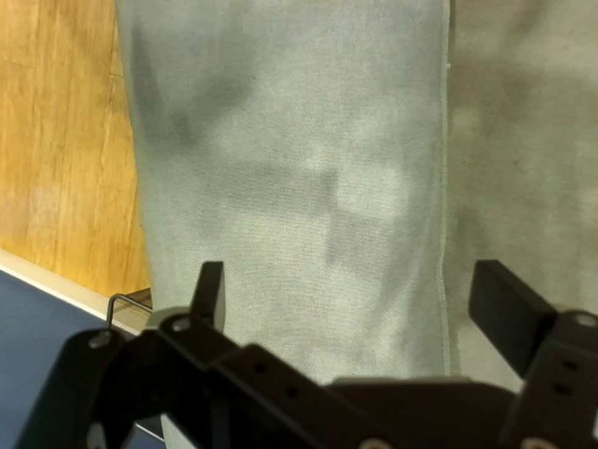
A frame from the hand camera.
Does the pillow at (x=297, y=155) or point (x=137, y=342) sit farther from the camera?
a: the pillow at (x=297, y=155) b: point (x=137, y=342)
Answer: a
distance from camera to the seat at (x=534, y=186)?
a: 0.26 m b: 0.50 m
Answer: b
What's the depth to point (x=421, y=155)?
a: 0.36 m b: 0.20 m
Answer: a
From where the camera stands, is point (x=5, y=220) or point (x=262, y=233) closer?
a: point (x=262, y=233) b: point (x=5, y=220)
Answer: a
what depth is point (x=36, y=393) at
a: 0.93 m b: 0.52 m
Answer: a
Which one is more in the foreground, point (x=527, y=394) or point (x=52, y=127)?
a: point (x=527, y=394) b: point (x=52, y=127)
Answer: a
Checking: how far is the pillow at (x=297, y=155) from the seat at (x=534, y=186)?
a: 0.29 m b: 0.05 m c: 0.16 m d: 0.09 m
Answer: a
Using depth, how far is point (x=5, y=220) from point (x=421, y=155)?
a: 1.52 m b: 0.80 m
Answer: a
